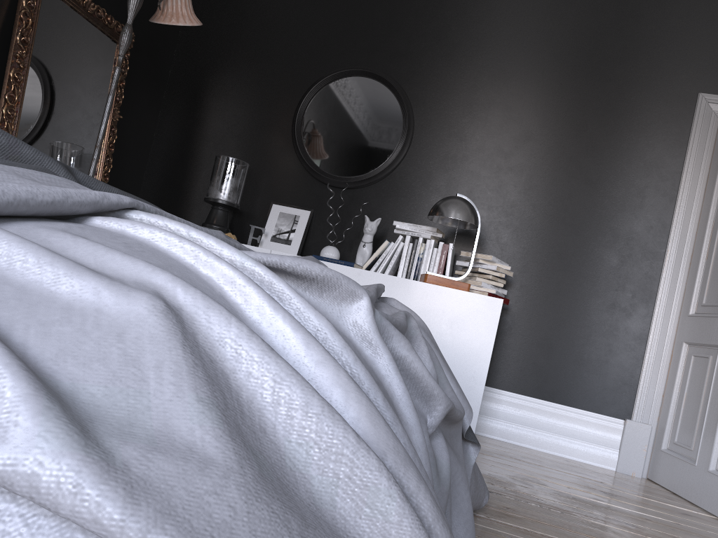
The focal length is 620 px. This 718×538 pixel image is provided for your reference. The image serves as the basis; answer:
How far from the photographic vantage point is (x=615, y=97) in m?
4.22

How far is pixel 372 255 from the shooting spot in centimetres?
410

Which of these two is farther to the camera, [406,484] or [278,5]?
[278,5]

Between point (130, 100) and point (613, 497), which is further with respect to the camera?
point (130, 100)

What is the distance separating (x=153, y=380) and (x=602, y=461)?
399 cm

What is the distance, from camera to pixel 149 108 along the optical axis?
4836mm

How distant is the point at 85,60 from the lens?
3991 mm

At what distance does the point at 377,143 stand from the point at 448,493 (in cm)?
340

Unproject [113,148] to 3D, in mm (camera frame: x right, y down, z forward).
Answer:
(-1717, -932, 4343)

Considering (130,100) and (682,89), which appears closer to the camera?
(682,89)

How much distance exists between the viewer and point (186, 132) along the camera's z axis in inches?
193

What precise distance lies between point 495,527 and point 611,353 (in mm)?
2264

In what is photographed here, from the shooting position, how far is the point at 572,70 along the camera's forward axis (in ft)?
14.1

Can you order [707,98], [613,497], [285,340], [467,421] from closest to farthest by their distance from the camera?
[285,340] → [467,421] → [613,497] → [707,98]

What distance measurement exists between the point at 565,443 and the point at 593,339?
27.8 inches

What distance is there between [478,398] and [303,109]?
250 cm

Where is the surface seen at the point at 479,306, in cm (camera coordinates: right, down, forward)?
(70, 15, 364)

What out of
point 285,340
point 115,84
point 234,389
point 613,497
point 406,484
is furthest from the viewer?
point 115,84

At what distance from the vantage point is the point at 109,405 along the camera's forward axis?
52 centimetres

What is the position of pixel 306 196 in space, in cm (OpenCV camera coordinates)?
(-39, -63, 464)

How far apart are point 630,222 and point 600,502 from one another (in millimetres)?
1962

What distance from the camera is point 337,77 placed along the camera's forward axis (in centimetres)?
463

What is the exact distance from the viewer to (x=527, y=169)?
14.1 ft
